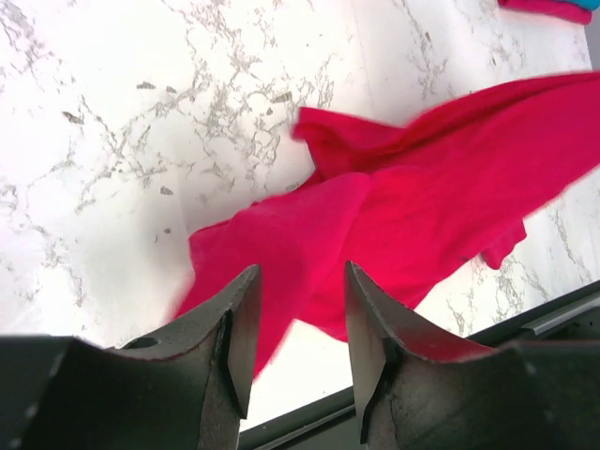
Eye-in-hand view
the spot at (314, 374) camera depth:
35.4 cm
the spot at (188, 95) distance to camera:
32.6 cm
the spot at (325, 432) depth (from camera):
35.2 cm
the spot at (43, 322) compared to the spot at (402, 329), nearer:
the spot at (402, 329)
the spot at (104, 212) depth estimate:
28.8 cm
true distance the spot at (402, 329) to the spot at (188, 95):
30.8 cm
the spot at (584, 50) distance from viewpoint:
64.8 cm
